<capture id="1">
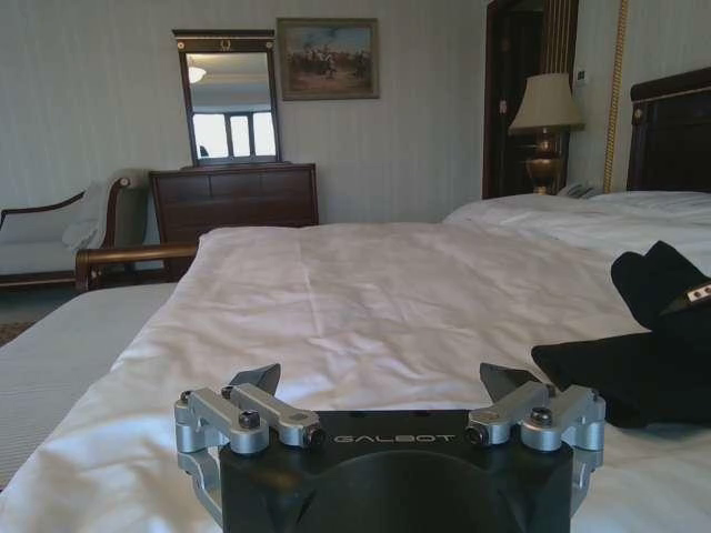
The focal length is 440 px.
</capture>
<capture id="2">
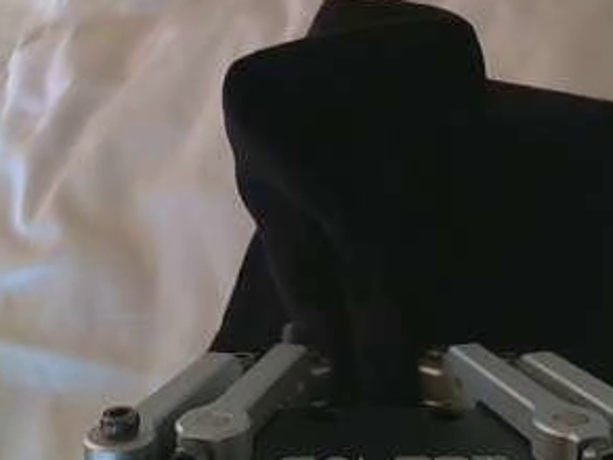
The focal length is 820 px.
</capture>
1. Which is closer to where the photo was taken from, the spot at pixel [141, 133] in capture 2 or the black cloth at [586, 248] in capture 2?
the black cloth at [586, 248] in capture 2
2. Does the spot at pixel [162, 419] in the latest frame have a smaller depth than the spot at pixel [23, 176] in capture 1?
yes
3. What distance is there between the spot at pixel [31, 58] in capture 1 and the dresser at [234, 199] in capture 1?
about 1.76 m
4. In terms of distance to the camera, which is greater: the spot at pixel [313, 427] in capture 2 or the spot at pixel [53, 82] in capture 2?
the spot at pixel [53, 82] in capture 2
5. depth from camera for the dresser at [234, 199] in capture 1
about 3.14 m
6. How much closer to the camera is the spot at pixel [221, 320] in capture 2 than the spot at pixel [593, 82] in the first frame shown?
2.23 m
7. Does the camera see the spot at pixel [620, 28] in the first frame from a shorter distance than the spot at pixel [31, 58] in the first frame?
yes
